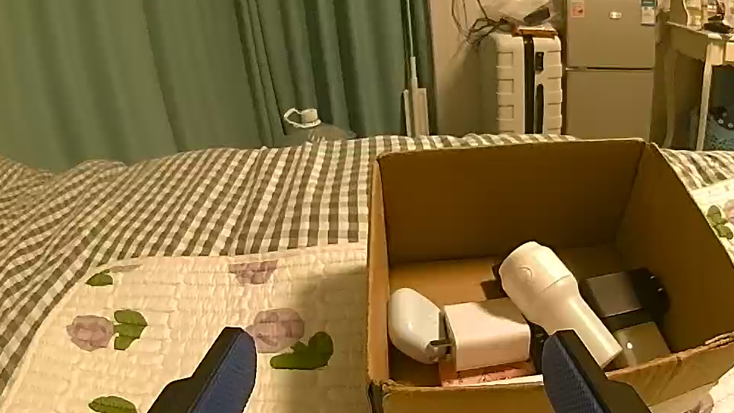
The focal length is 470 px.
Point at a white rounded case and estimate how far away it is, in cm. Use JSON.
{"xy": [414, 336], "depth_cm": 29.4}
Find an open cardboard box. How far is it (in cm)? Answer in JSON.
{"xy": [687, 225], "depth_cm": 27.4}
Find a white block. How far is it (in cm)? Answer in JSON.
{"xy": [485, 336], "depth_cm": 28.6}
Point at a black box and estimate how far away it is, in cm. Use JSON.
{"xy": [627, 292], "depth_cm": 29.9}
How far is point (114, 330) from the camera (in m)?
0.326
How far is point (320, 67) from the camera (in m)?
2.191
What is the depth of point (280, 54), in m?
2.162
